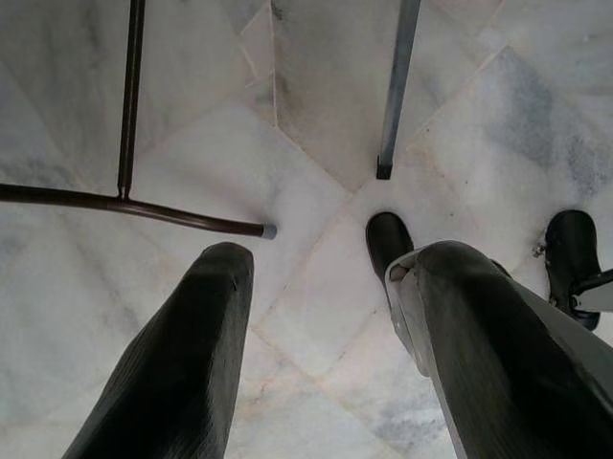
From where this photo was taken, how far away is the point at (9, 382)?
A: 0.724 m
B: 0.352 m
A
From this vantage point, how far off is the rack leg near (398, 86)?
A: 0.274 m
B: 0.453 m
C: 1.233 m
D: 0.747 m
B
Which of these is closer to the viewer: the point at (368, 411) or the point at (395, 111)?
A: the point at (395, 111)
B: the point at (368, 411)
A
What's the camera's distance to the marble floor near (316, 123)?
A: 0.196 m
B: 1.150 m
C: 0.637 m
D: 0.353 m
C
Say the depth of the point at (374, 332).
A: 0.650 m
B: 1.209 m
A
